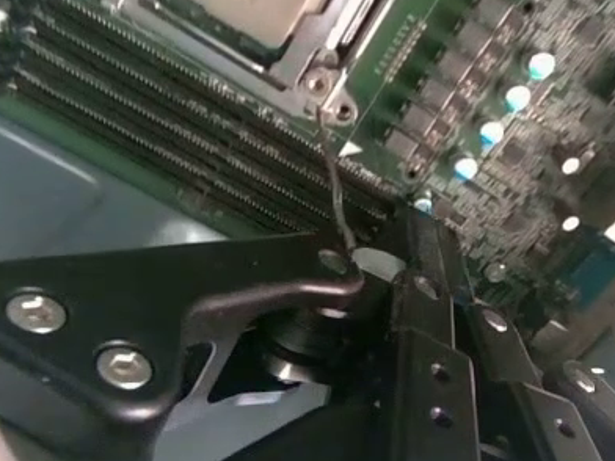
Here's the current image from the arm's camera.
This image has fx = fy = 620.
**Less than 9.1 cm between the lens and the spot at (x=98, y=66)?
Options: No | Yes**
No

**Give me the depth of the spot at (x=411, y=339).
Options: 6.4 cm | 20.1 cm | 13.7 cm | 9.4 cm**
9.4 cm

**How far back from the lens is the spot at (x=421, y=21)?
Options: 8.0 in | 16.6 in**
8.0 in

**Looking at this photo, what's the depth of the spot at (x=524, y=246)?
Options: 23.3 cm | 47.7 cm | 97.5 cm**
23.3 cm

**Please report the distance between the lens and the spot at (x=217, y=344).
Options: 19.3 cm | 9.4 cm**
9.4 cm

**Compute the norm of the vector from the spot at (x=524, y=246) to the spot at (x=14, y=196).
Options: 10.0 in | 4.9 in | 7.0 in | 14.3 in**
7.0 in

